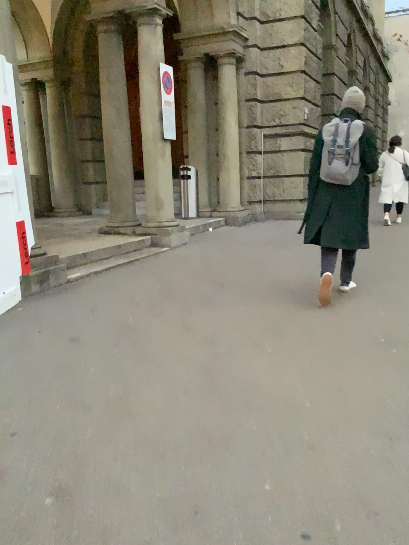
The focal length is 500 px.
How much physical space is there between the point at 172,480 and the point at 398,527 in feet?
2.69

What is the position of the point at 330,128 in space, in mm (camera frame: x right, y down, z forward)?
(1032, -1185, 4111)

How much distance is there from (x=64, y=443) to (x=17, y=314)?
7.22ft

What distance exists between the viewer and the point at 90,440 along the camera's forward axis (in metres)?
2.22

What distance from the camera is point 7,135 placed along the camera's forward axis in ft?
14.0

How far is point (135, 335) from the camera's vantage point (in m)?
3.59

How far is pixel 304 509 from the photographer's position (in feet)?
5.74

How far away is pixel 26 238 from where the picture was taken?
4.61 m

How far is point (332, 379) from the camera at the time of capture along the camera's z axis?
2809 millimetres

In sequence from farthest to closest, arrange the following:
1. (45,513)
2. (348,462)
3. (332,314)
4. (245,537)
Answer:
(332,314), (348,462), (45,513), (245,537)

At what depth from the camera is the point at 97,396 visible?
8.71ft

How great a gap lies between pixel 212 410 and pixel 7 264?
2.62 metres

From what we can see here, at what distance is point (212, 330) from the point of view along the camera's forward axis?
12.0ft

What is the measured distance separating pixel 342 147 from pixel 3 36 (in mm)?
3338

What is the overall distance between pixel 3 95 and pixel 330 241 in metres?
3.00

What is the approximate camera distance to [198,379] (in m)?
2.84

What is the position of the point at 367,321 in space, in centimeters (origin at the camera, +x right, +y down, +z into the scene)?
(126, 37, 384)

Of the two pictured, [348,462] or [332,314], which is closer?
[348,462]

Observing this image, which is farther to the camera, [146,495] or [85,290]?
[85,290]

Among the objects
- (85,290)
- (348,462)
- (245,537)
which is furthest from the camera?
(85,290)

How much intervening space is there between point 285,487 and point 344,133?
3.06 metres

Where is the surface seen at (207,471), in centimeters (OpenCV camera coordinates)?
(1, 79, 198)

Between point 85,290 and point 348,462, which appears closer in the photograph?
point 348,462
